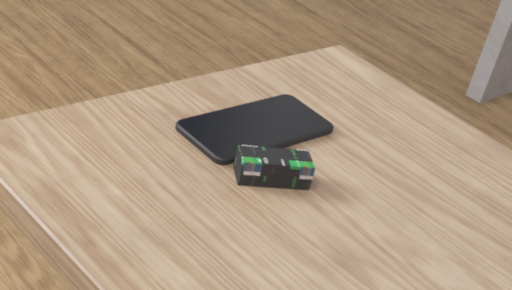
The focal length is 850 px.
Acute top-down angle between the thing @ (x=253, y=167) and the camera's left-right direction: 10°
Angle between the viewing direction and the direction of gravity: 59°
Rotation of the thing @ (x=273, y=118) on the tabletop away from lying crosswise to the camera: 41°
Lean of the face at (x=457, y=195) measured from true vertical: 90°
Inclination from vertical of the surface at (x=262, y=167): 1°
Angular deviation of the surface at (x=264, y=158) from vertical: 90°
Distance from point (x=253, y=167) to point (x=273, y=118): 12 centimetres
